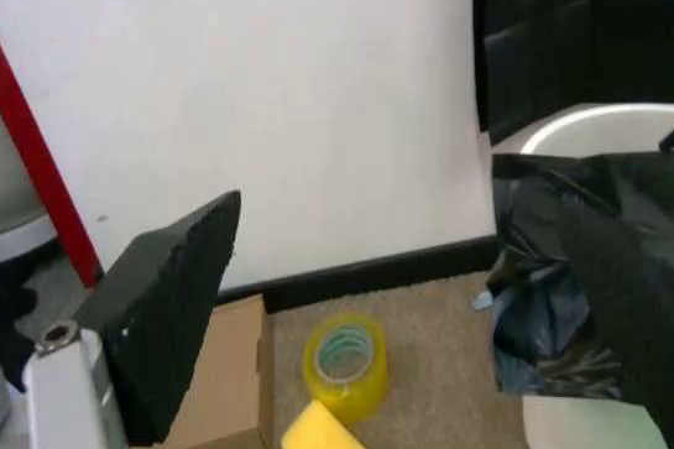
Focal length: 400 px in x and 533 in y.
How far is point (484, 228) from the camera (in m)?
0.68
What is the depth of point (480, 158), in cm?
62.7
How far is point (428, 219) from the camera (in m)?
0.67
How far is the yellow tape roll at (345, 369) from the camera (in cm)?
56.9
